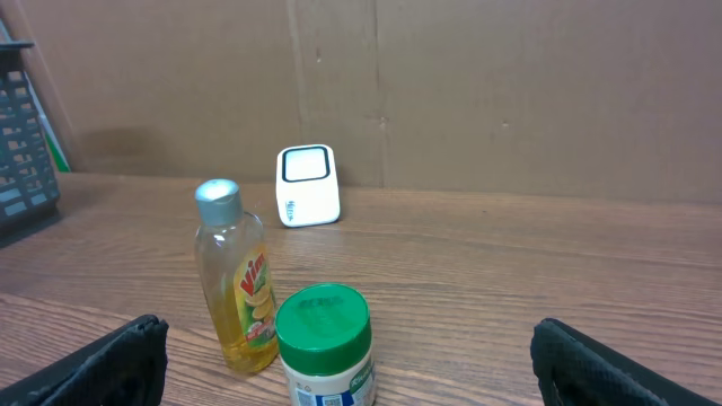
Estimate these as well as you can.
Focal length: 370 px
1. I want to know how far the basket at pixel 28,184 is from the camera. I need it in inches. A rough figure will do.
Roughly 22 in
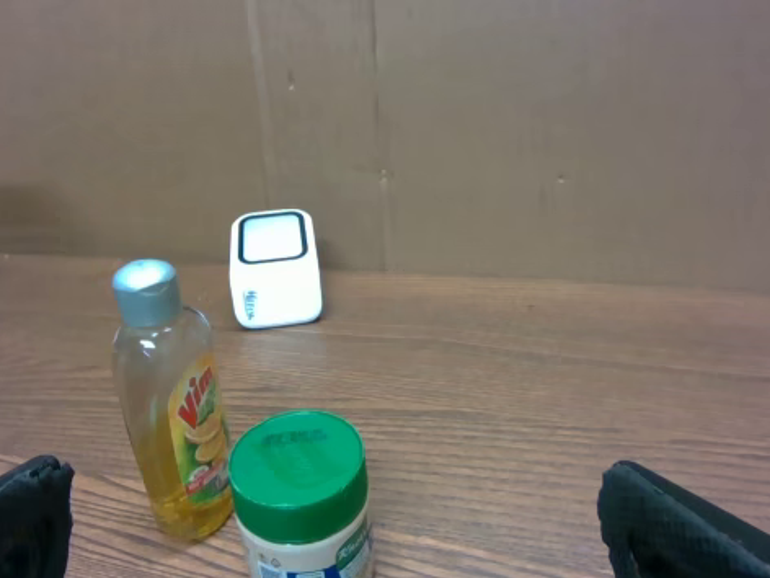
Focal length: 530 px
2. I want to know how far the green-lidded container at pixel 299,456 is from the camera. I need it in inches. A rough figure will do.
Roughly 10 in
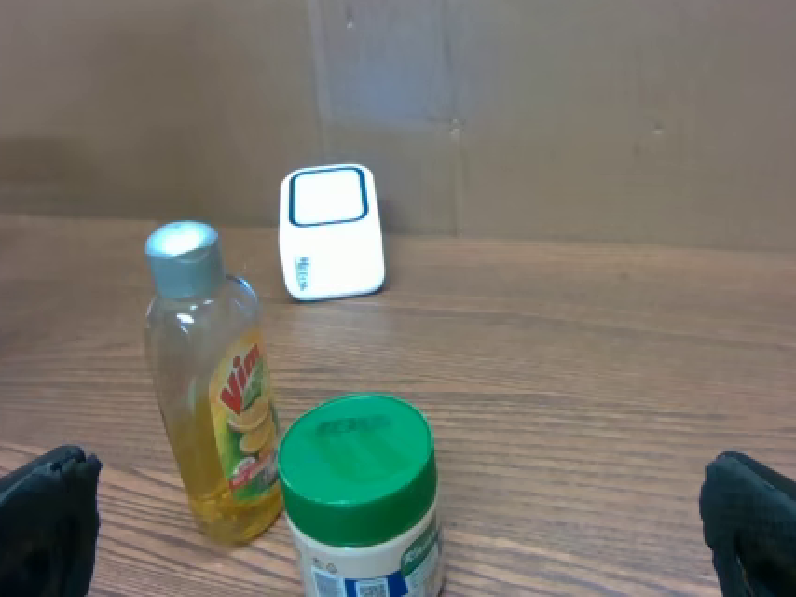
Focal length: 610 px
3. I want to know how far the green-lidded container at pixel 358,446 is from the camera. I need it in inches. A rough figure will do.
Roughly 10 in
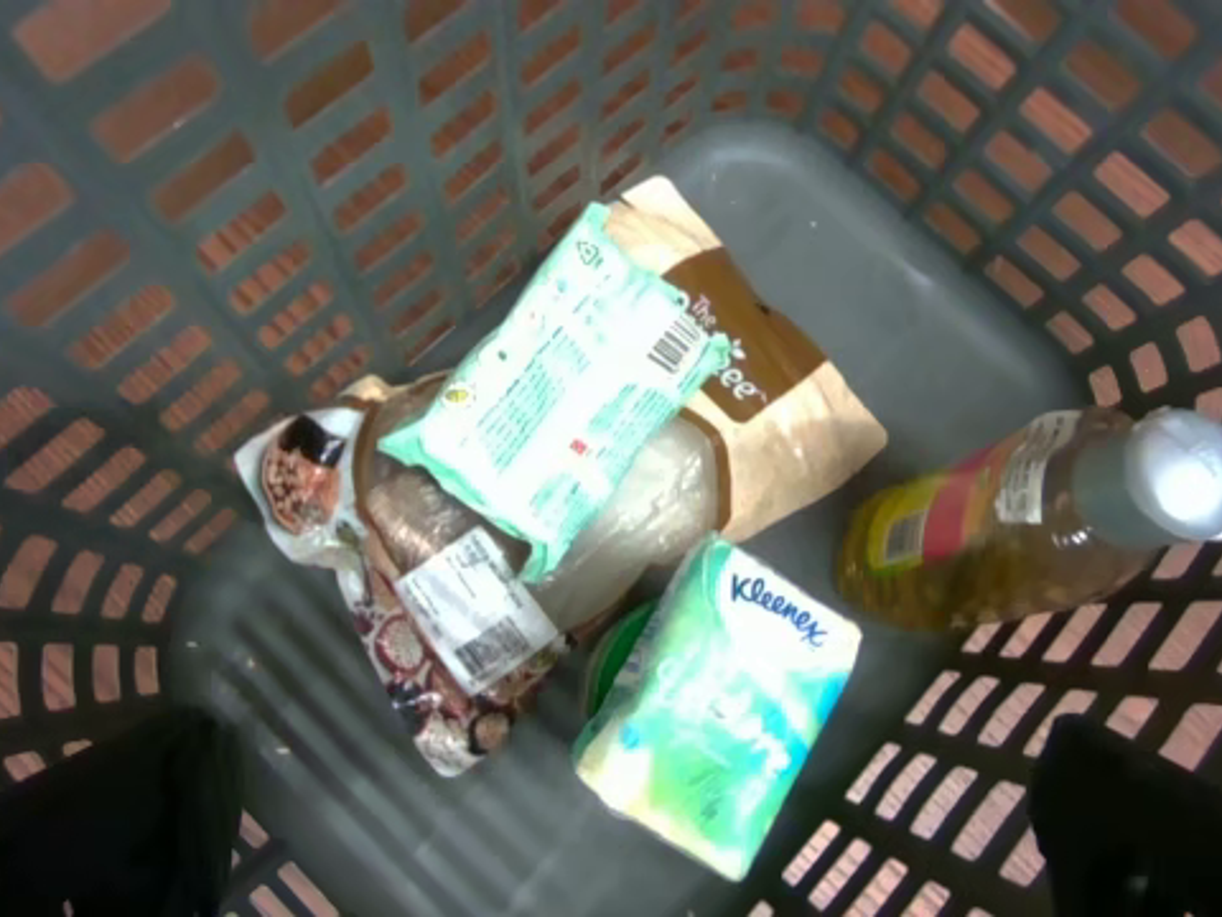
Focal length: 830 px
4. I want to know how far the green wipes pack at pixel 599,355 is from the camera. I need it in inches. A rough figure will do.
Roughly 12 in
